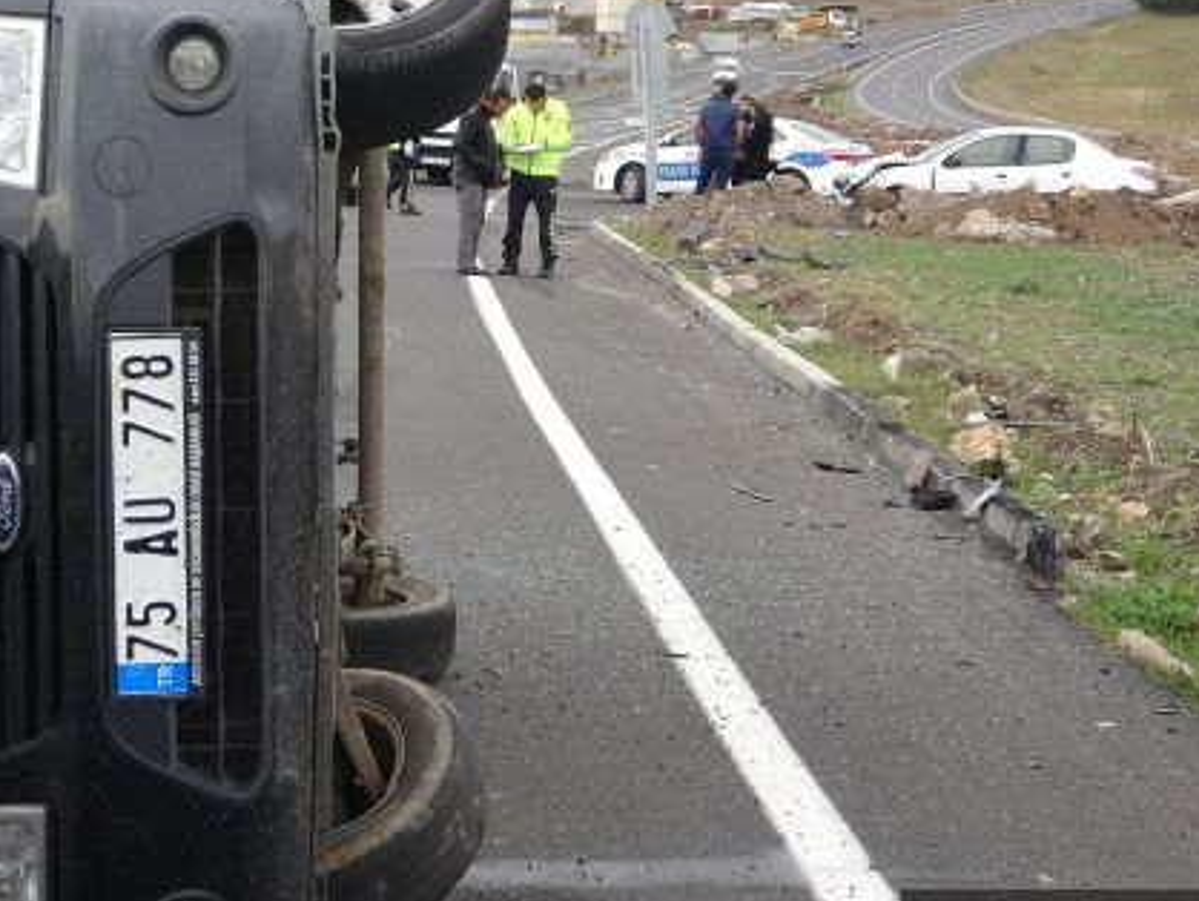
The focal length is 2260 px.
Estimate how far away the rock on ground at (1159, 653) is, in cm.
716.4
